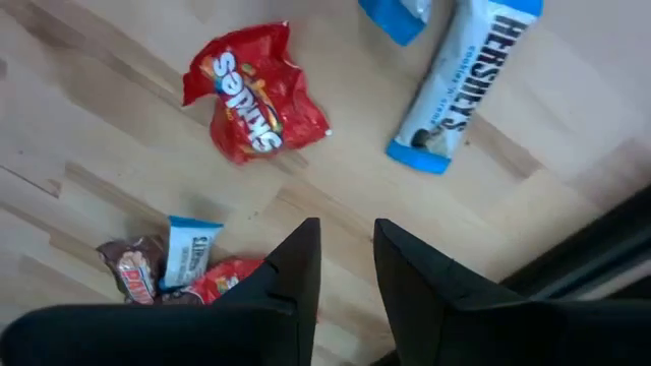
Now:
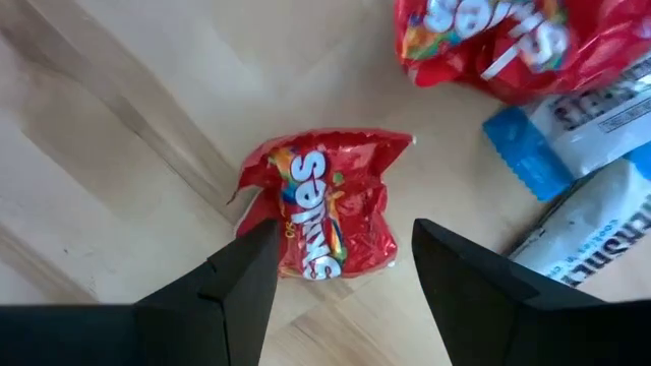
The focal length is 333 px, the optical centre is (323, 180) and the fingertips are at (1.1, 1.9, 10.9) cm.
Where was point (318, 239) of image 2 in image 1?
[259, 120]
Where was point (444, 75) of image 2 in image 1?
out of view
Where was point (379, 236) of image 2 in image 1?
[306, 110]
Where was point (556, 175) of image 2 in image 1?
[407, 19]
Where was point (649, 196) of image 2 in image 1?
[496, 17]
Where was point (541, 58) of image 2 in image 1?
out of view
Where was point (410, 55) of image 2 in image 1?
out of view
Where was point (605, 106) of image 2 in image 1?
out of view
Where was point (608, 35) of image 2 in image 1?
out of view
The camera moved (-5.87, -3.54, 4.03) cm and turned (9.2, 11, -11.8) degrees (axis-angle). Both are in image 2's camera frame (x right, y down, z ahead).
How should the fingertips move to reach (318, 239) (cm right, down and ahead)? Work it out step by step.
In image 1: (259, 120)
Lens distortion: small
With the camera's turn undone = (259, 120) rotated by (-9.2, -11, 11.8) degrees = (201, 153)
Shift in x = 201 - 318 = -117 px
Pixels from centre = 201 - 323 = -122 px
Depth = (focal length × move right - pixels from centre × move ahead) / shift = (333 × (-5.87) - (-122) × 4.03) / (-117) = (-1954.71 - (-491.66)) / (-117) = -1463.05 / (-117) = 12.5 cm
Right of the camera = (x - centre x) × depth / focal length = (318 - 323) × 12.5 / 333 = -0.2 cm
Down from the camera = (y - centre y) × depth / focal length = (239 - 180) × 12.5 / 333 = 2.2 cm
Offset = (right, down, depth) - fingertips = (-0.2, 2.2, 12.5) - (1.1, 1.9, 10.9) = (-1.3, 0.3, 1.6) cm
Between the fingers? maybe
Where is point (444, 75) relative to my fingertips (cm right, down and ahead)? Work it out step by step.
In image 1: out of view, so can't triangulate
Depth by eye ≈ 10.0 cm
Right of the camera = (x - centre x) × depth / focal length = (444 - 323) × 10.0 / 333 = 3.6 cm
Down from the camera = (y - centre y) × depth / focal length = (75 - 180) × 10.0 / 333 = -3.2 cm
Offset = (right, down, depth) - fingertips = (3.6, -3.2, 10.0) - (1.1, 1.9, 10.9) = (2.5, -5.1, -0.9) cm
Between the fingers? no
